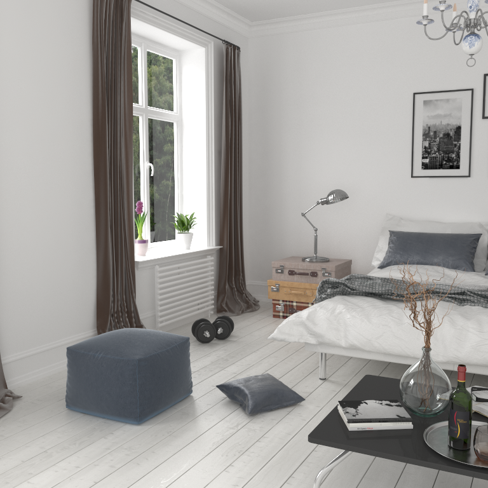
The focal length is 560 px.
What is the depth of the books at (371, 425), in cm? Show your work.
Opposite edges: (339, 413), (412, 426)
True size ≈ 30.7 cm
Apparent size = √((412 - 339)² + (426 - 413)²) = 74 px
Distance from the camera = focal length · true size / apparent size = 560 · 30.7 / 74 = 232.3 cm
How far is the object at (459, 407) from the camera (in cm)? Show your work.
Opposite edges: (460, 364), (459, 450)
True size ≈ 31.3 cm
Apparent size = √((460 - 459)² + (450 - 364)²) = 86 px
Distance from the camera = focal length · true size / apparent size = 560 · 31.3 / 86 = 203.8 cm
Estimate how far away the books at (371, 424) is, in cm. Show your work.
Opposite edges: (341, 416), (411, 418)
True size ≈ 28.7 cm
Apparent size = √((411 - 341)² + (418 - 416)²) = 70 px
Distance from the camera = focal length · true size / apparent size = 560 · 28.7 / 70 = 229.6 cm
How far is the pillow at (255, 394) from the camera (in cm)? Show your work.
Opposite edges: (216, 386), (304, 399)
True size ≈ 52.2 cm
Apparent size = √((304 - 216)² + (399 - 386)²) = 89 px
Distance from the camera = focal length · true size / apparent size = 560 · 52.2 / 89 = 328.4 cm
